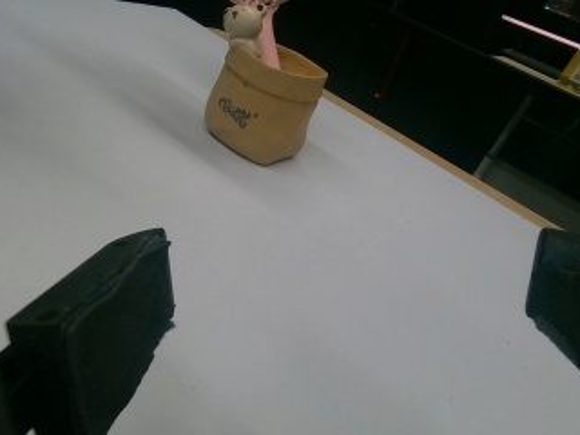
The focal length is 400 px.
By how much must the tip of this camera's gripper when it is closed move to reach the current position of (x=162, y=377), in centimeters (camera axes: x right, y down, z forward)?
(-6.6, 5.6, 4.6)

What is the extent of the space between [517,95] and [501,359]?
1506mm

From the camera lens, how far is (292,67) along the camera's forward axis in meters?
0.33

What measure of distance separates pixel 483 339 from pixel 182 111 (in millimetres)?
296

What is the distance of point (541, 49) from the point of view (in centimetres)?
132.4

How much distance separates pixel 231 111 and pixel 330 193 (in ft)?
0.33

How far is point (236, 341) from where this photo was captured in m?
0.18

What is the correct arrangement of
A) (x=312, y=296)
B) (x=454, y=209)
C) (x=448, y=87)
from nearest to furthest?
(x=312, y=296) < (x=454, y=209) < (x=448, y=87)

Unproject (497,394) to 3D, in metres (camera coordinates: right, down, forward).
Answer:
(0.108, 0.092, 0.198)

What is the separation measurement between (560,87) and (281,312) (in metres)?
1.11

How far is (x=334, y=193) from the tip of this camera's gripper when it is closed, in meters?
0.21

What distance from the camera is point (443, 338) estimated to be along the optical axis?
0.723 ft

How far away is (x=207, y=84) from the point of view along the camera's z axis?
0.43 meters

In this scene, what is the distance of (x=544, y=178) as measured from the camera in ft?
4.92

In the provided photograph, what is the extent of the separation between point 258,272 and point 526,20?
1.57 meters

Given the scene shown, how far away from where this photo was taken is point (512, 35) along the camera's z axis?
53.36 inches

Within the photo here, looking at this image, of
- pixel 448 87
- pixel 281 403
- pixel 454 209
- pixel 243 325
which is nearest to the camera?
pixel 281 403

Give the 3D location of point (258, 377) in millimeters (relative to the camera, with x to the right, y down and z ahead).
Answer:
(-13, 68, 169)

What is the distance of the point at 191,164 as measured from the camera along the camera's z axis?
29.0 cm

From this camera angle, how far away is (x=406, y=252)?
0.28 metres

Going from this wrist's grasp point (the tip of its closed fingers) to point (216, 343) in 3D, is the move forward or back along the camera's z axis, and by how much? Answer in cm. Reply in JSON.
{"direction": "forward", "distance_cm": 6.5}

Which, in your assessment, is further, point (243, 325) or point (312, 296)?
point (312, 296)

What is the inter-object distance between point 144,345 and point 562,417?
0.23m

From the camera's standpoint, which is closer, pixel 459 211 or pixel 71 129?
pixel 71 129

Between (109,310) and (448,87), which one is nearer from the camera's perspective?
(109,310)

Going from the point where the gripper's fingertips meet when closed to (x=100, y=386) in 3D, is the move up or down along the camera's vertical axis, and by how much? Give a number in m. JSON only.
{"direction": "down", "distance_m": 0.021}

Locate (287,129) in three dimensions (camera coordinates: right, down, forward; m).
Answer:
(-0.002, -0.068, 0.306)
